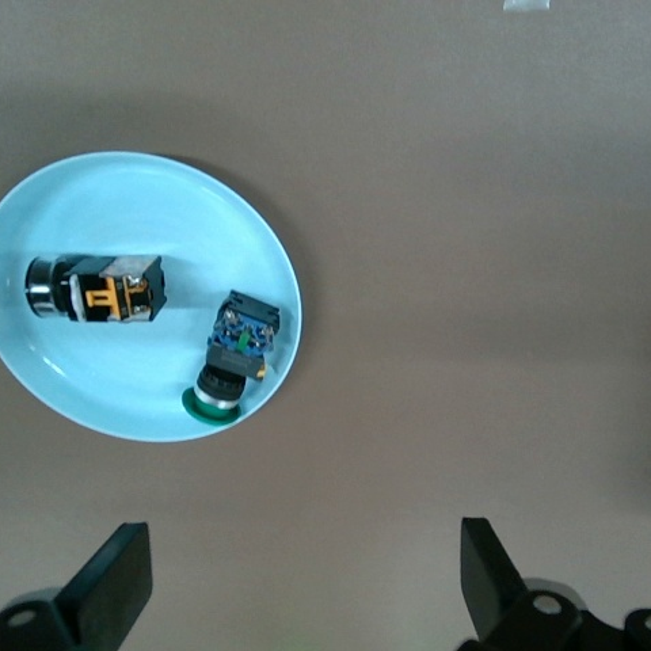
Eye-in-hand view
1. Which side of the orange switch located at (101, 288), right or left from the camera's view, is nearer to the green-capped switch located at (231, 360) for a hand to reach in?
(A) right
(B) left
(A) right
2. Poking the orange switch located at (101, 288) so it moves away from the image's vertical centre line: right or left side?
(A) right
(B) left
(A) right
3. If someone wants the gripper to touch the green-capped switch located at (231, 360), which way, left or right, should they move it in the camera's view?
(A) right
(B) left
(B) left
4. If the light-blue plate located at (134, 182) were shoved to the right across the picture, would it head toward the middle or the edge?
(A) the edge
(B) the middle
(B) the middle
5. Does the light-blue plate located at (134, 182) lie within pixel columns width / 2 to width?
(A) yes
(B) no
(B) no
